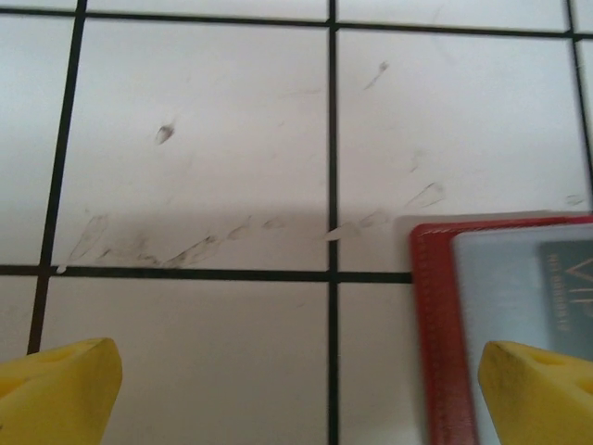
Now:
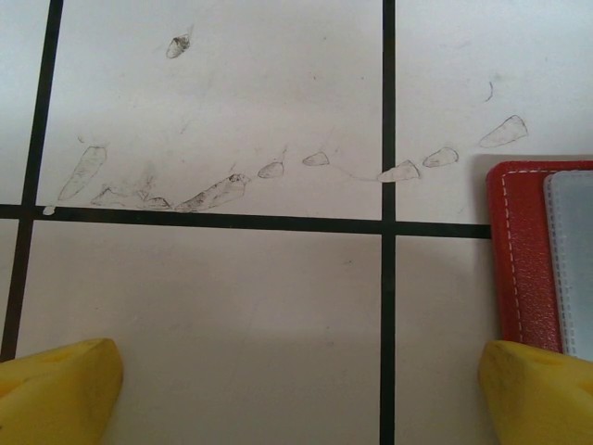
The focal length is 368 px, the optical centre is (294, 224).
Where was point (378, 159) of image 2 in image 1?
[325, 222]
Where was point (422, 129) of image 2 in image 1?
[360, 196]
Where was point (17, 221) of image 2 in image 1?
[36, 277]
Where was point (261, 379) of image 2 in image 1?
[232, 401]
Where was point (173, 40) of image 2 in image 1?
[161, 129]
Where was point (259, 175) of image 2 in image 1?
[229, 237]
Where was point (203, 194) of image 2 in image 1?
[185, 253]
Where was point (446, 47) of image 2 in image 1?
[378, 129]
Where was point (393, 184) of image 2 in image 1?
[336, 241]
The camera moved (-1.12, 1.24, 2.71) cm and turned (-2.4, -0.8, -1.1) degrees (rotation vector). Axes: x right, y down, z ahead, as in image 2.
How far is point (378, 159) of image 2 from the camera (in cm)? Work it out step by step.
Same point in image 1: (325, 222)
Lens distortion: small
Corrected for the turn = (325, 222) rotated by (2.4, 0.8, 1.1) degrees = (330, 207)
Disparity in x = 330 - 378 = -48 px
Pixels from centre = 330 - 294 = 36 px
Depth = (focal length * move right - pixels from centre * move ahead) / disparity = (368 * (-1.12) - 36 * 2.71) / (-48) = (-412.16 - 97.56) / (-48) = -509.72 / (-48) = 10.6 cm
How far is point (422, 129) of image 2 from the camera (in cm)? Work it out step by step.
Same point in image 1: (360, 196)
Lens distortion: small
Corrected for the turn = (360, 196) rotated by (2.4, 0.8, 1.1) degrees = (366, 182)
Disparity in x = 366 - 422 = -56 px
Pixels from centre = 366 - 294 = 72 px
Depth = (focal length * move right - pixels from centre * move ahead) / disparity = (368 * (-1.12) - 72 * 2.71) / (-56) = (-412.16 - 195.12) / (-56) = -607.28 / (-56) = 10.8 cm
